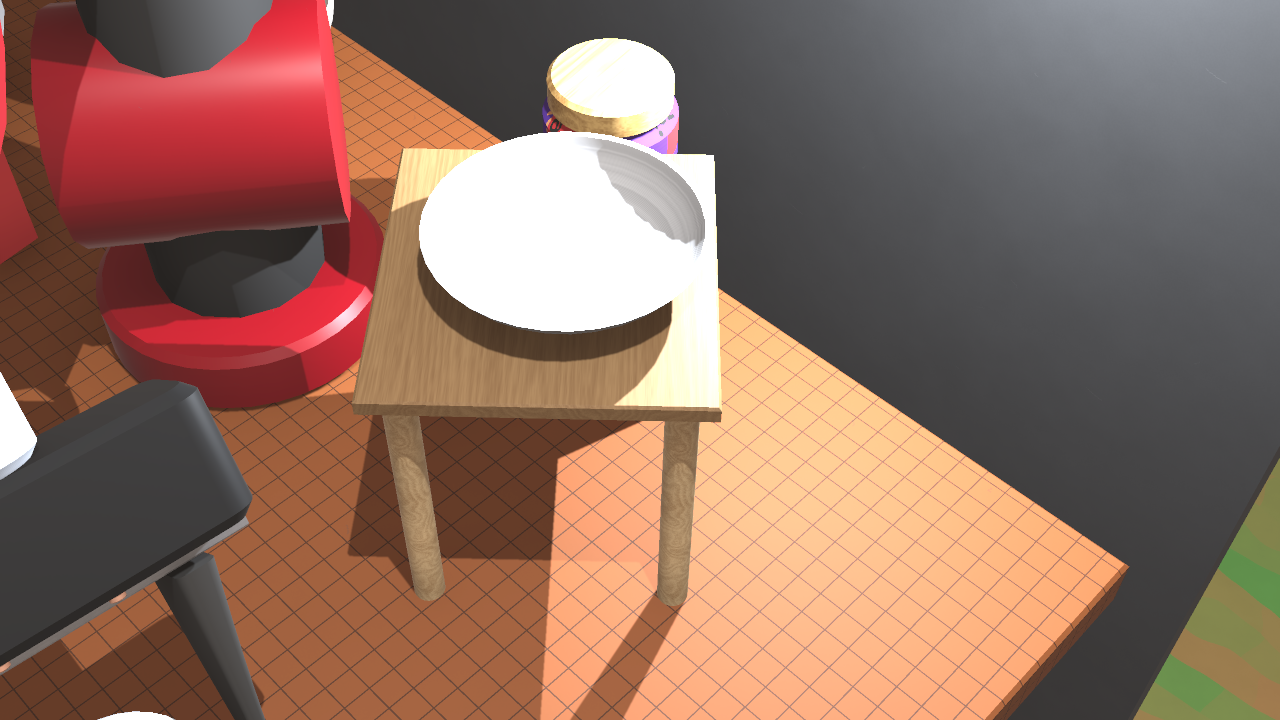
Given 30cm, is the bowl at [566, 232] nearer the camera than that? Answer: No
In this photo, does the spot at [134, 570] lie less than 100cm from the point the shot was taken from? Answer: Yes
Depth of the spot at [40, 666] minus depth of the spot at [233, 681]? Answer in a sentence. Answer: The range offset of the spot at [40, 666] beyond the spot at [233, 681] is 16.2cm.
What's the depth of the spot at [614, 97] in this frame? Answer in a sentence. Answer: The camera sees the spot at [614, 97] at a depth of 61.3cm.
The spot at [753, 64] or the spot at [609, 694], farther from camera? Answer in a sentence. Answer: Out of the spot at [753, 64] and the spot at [609, 694], the one further from the camera is the spot at [753, 64].
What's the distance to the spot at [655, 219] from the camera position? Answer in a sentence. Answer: The estimated depth of the spot at [655, 219] from the camera is 55.5cm.
